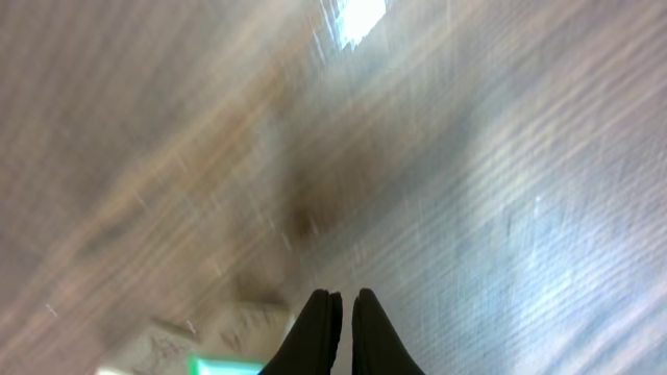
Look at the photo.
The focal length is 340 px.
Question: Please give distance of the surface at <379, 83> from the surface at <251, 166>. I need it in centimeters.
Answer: roughly 5.5 cm

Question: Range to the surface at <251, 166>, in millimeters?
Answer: roughly 127 mm

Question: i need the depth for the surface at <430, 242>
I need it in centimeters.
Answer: roughly 12.6 cm

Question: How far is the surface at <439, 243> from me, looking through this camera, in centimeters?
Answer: roughly 12.6 cm

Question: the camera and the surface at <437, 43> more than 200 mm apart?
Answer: no

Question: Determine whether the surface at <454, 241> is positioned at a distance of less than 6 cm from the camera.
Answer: no

